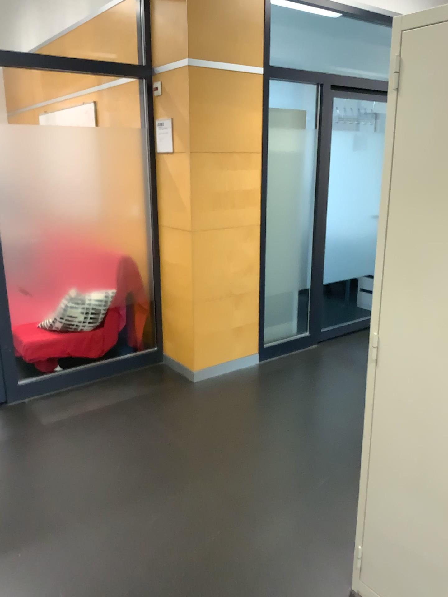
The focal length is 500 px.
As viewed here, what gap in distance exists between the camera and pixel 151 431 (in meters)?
2.89

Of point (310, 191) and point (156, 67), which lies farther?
point (310, 191)

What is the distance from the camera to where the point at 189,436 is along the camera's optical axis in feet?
9.32

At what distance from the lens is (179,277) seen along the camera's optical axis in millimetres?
3529

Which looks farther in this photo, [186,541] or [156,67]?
[156,67]

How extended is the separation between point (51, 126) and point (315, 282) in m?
2.27

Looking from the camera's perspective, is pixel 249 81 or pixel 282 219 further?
pixel 282 219

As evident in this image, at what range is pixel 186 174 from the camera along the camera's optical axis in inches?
128

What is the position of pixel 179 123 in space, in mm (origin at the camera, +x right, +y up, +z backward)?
(-281, 1091, -3246)

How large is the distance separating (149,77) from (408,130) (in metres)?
2.33

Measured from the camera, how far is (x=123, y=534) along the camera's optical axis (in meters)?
2.09

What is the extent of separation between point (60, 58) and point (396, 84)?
2.38m

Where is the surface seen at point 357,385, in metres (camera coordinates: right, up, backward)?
(0.93, -0.65, -3.49)

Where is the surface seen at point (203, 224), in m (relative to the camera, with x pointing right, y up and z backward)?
(-0.13, 0.46, -3.36)

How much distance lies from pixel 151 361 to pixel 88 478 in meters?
1.47

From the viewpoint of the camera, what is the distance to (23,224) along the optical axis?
311cm

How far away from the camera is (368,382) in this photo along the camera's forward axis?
162 cm

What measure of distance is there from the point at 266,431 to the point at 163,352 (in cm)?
128

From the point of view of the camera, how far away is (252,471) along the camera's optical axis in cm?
252

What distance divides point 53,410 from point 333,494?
1.78m

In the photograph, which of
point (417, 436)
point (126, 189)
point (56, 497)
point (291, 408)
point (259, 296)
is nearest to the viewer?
point (417, 436)

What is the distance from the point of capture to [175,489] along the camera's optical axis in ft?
7.80

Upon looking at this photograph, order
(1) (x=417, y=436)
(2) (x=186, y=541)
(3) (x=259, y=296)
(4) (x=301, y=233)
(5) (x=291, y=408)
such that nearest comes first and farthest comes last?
(1) (x=417, y=436)
(2) (x=186, y=541)
(5) (x=291, y=408)
(3) (x=259, y=296)
(4) (x=301, y=233)
